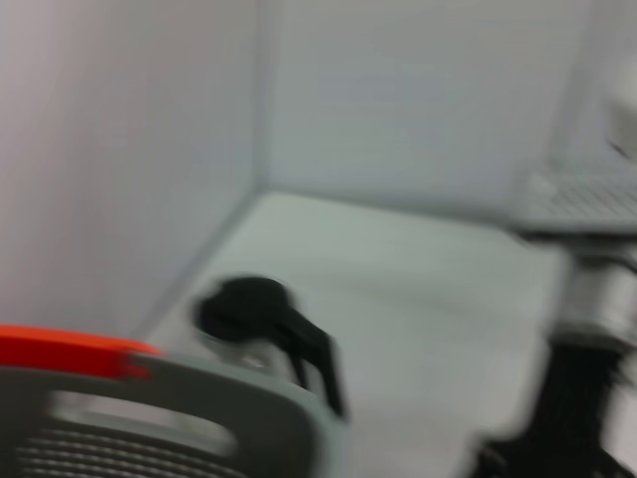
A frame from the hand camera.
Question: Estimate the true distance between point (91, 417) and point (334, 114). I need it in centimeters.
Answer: Best guess: 54.0 centimetres.

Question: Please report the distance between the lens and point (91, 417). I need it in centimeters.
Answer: Its depth is about 36.5 centimetres.

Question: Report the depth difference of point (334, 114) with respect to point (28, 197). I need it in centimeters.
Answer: Just about 36.9 centimetres.

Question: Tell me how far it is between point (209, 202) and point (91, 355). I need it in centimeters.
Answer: Close to 41.2 centimetres.

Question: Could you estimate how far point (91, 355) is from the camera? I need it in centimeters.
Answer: Its depth is about 33.2 centimetres.

